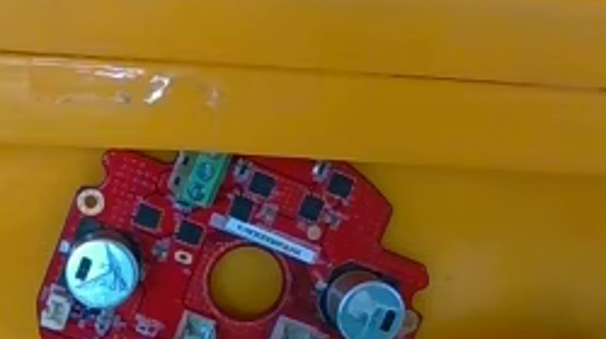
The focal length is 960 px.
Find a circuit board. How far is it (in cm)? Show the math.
Pixel: (129, 279)
Opposite edges: (39, 309), (413, 333)
Size in the image = sqrt((413 - 39)**2 + (333 - 309)**2) = 375 px
Real size ~ 9.3 cm
Depth = focal length * real size / size in the image = 960 * 9.3 / 375 = 23.8 cm
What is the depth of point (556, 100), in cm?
16.5
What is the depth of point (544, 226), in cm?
24.0
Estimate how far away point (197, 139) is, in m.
0.163
